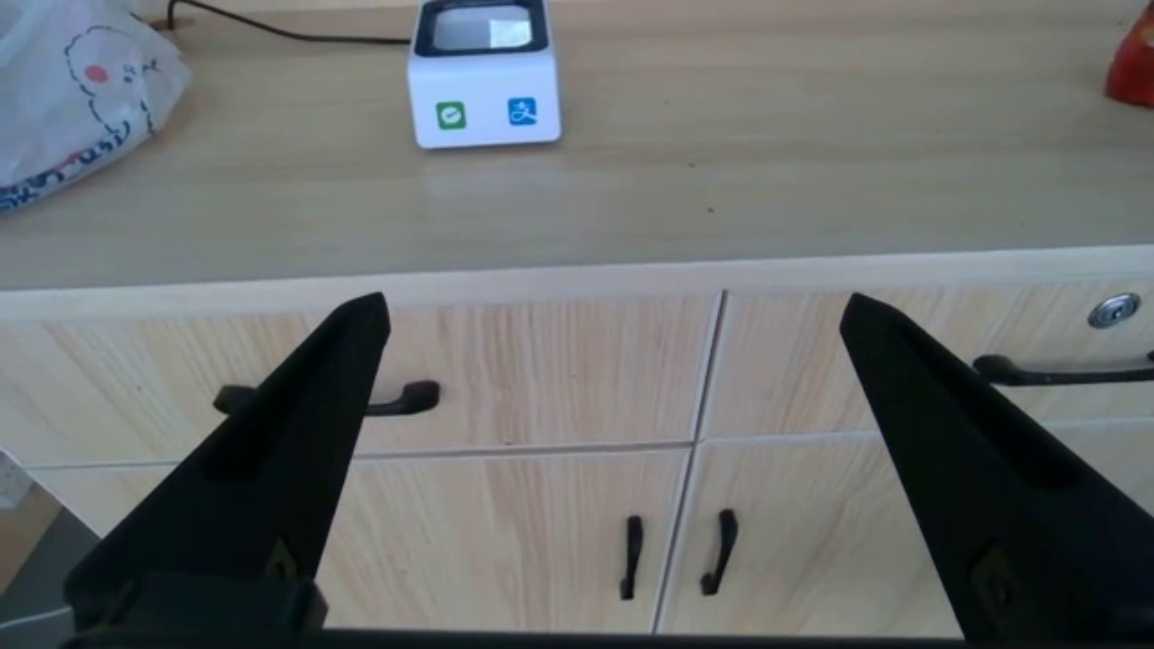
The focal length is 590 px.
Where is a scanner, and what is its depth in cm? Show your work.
Location: (482, 73)
Opposite edges: (406, 76), (555, 68)
Size in pixels = √((555 - 406)² + (76 - 68)²) = 149 px
Actual size ≈ 9.0 cm
Distance from the camera = focal length × actual size / size in pixels = 590 × 9.0 / 149 = 35.6 cm
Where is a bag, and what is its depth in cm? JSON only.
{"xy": [74, 91], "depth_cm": 35.9}
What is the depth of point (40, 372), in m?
0.33
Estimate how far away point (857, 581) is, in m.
0.55
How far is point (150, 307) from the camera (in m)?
0.30
